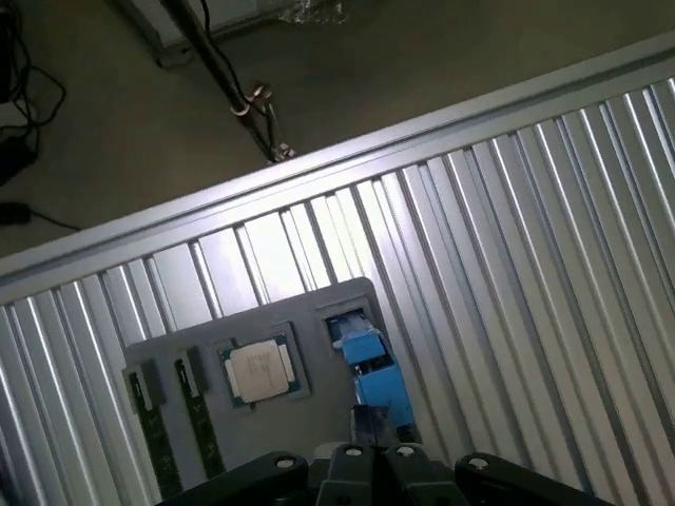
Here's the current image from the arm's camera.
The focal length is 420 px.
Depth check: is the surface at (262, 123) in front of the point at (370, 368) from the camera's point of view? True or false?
false

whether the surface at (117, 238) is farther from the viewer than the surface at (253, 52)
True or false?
false

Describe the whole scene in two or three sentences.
A grey holder with a square processor chip, two narrow green circuit boards and a bright blue part sits on a ribbed, shiny metal surface. The black parts of a gripper reach in from the bottom edge. Beyond the metal surface is a dim floor with dark cables and a pole.

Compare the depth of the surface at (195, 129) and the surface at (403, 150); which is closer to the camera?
surface at (403, 150)

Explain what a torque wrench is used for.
A torque wrench is used to tighten nuts and bolts to a specific torque.

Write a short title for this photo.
Computer Parts on a Ribbed Metal Table

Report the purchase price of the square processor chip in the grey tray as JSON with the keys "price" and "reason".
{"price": null, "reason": "The photo doesn't show what the chip cost, so I can't tell."}

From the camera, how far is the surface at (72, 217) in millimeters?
1161

